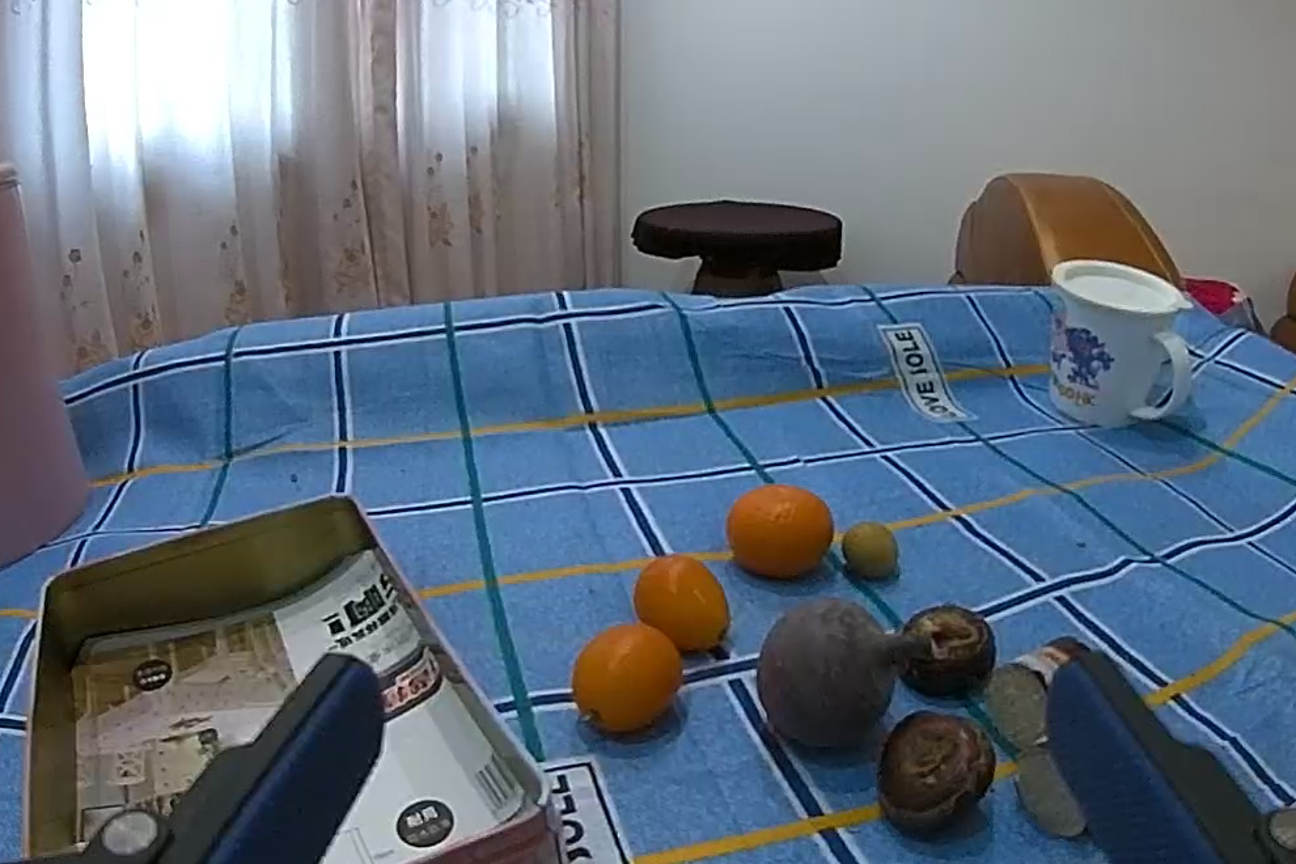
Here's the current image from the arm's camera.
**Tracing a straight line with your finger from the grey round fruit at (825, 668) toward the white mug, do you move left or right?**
Right

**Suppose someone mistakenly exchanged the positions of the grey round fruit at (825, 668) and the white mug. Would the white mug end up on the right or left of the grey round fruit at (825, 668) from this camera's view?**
Left

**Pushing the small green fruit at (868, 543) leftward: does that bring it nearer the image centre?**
Yes

